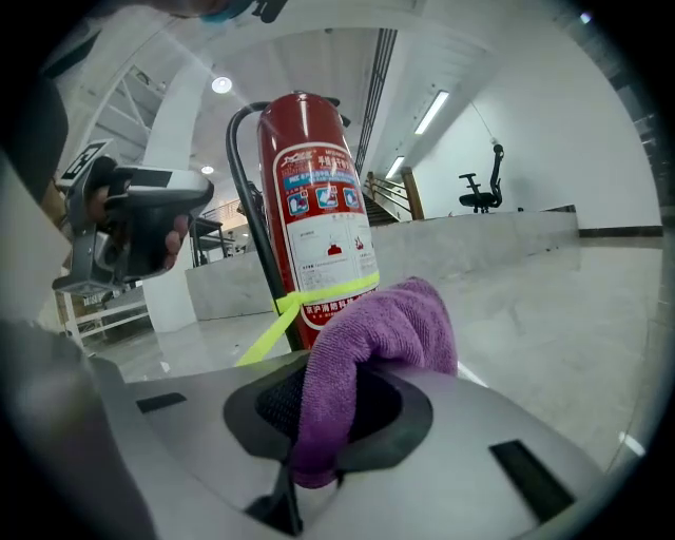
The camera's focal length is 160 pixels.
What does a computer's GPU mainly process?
Graphics and parallel calculations

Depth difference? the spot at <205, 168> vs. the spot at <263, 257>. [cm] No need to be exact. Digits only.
478

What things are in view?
A red fire extinguisher, a purple cloth, a yellow-green strap, a hand-held device, an office chair, stairs and ceiling lights.

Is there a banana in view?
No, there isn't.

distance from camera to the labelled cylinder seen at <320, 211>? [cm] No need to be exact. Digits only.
14

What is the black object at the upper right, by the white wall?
An office chair

